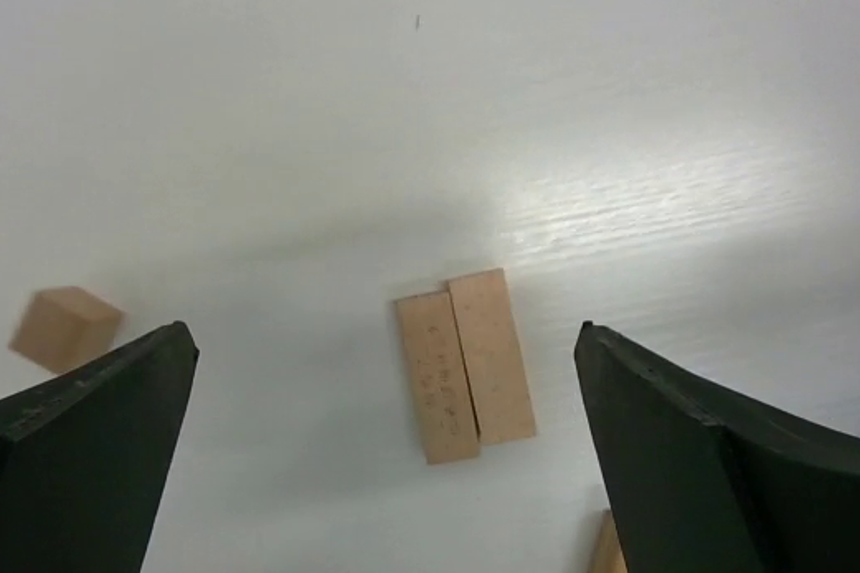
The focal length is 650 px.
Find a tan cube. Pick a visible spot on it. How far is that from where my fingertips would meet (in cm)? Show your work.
Where the fingertips would meet: pixel (381, 340), depth ≈ 14.9 cm
Tan cube: pixel (68, 326), depth ≈ 28.3 cm
Ahead = object depth − fingertip depth = 28.3 − 14.9 = 13.4 cm
Right of the fingertips ≈ -14.4 cm
Down from the fingertips ≈ 1.0 cm
Total distance = √(ahead² + right² + down²) = √(13.4² + (-14.4)² + 1.0²) = 19.7 cm
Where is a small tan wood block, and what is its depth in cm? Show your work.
Pixel: (425, 316)
Edge pixels: (422, 296), (454, 460)
Size in pixels = √((454 − 422)² + (460 − 296)²) = 167 px
Physical size ≈ 7.3 cm
Depth = focal length × physical size / size in pixels = 650 × 7.3 / 167 = 28.4 cm
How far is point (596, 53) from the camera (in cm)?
28.7
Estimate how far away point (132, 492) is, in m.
0.119
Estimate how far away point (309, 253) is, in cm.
30.1
